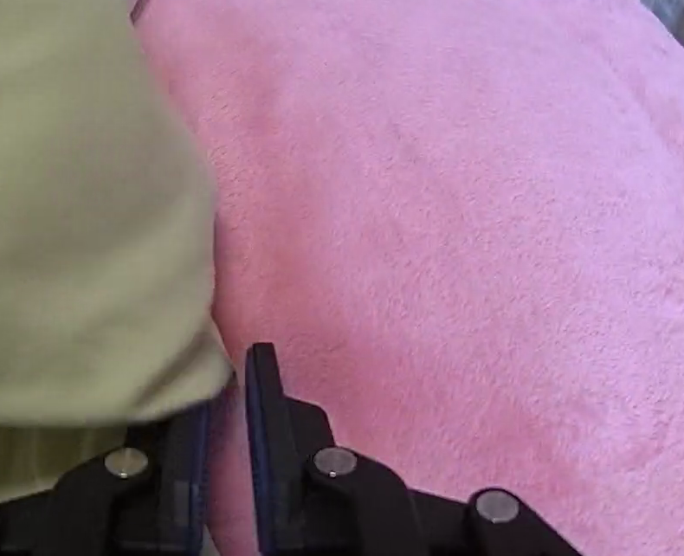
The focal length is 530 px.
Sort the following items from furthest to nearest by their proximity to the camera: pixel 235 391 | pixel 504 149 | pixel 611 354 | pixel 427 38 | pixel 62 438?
pixel 427 38 → pixel 504 149 → pixel 611 354 → pixel 235 391 → pixel 62 438

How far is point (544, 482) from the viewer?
123 mm

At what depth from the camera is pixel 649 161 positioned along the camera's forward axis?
19.7 cm

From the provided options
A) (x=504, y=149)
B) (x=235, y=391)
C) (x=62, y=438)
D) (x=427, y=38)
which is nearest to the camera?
(x=62, y=438)

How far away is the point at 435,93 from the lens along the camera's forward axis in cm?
18.4

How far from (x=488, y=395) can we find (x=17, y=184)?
0.117 m

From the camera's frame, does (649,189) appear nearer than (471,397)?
No

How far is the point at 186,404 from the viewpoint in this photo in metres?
0.097

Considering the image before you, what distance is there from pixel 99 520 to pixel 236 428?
0.180 ft

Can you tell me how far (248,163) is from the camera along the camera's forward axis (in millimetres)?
153

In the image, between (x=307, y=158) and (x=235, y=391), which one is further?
(x=307, y=158)

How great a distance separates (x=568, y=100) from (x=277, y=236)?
14.4cm

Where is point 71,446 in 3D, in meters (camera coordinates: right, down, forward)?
(-0.058, 0.039, 0.103)

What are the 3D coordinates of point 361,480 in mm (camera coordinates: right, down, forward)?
(4, 32, 81)

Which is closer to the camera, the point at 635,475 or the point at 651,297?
the point at 635,475

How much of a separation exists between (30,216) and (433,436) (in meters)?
0.100

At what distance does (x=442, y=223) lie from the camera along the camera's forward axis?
0.508ft

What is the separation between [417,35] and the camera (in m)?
0.202

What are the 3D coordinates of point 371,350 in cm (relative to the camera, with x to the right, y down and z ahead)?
(0.8, 1.8, 13.1)

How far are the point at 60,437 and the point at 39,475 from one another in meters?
0.011

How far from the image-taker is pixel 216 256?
0.450 ft

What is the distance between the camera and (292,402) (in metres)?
0.102

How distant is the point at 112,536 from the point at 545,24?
0.889ft
